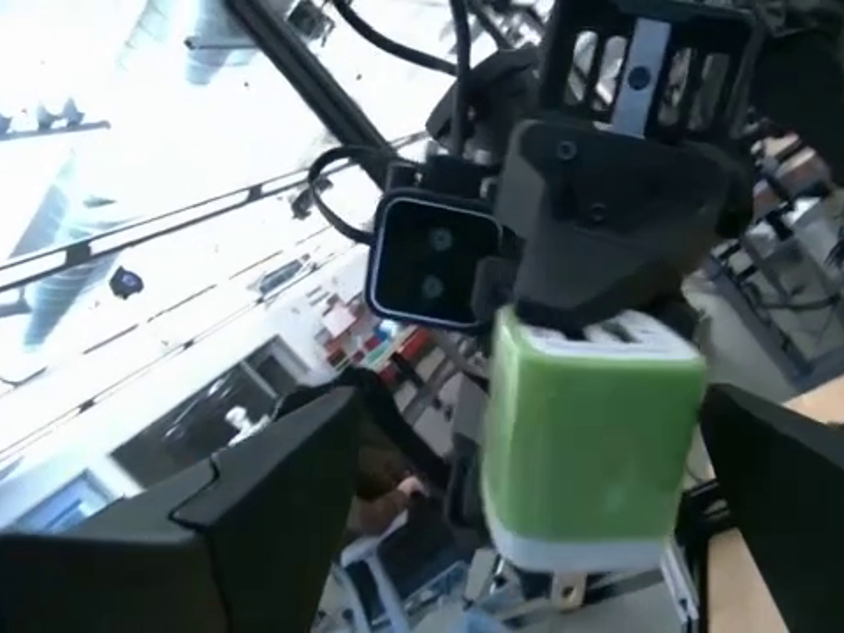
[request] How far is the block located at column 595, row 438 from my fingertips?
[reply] approx 0.012 meters
